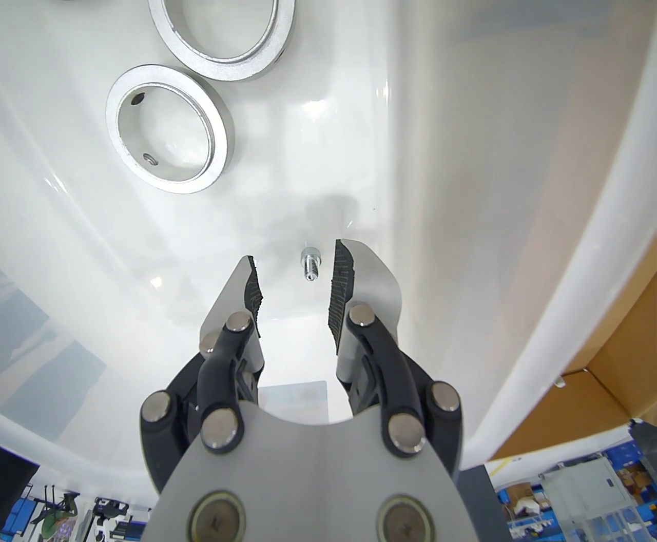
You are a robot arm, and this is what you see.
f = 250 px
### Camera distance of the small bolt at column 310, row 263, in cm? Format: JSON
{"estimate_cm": 14.7}

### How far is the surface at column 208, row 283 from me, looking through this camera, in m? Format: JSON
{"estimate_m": 0.167}

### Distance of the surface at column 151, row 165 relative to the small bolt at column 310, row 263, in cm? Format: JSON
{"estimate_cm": 9.1}

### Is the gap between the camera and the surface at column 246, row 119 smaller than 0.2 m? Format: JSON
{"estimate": true}

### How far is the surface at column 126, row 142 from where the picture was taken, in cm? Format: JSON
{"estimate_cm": 10.3}

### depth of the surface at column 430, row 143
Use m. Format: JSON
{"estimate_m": 0.107}

